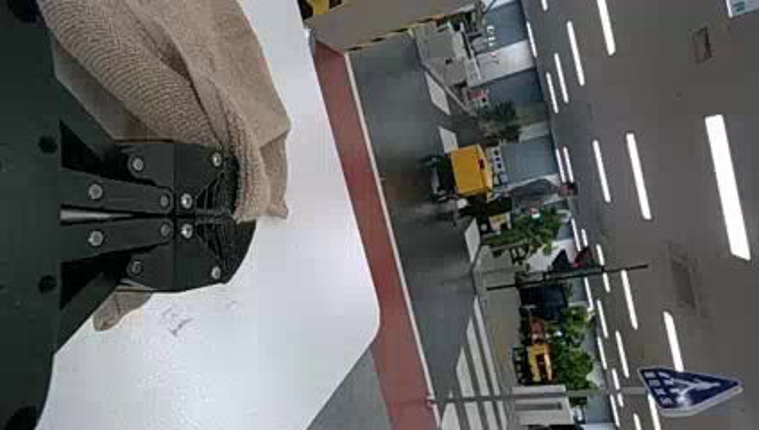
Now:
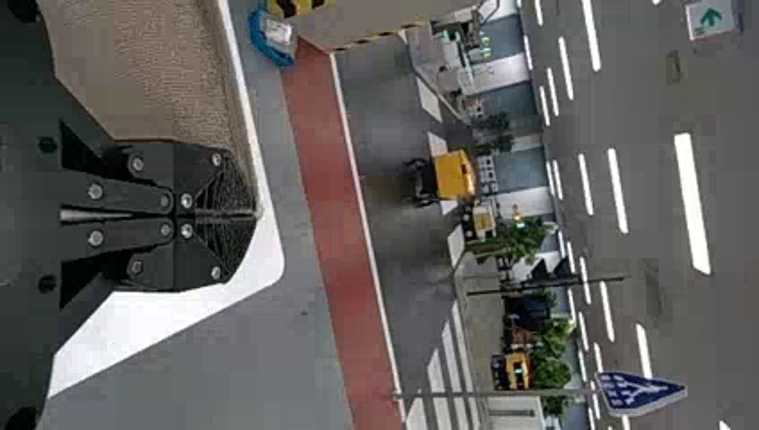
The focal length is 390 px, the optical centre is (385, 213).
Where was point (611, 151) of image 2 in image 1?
[630, 136]
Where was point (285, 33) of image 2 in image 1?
[303, 36]
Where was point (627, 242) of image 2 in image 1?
[650, 228]
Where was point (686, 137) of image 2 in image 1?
[718, 119]
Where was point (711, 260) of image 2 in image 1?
[751, 246]
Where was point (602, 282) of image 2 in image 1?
[623, 270]
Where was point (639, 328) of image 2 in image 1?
[667, 315]
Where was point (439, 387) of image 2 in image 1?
[468, 387]
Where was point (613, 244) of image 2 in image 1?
[633, 230]
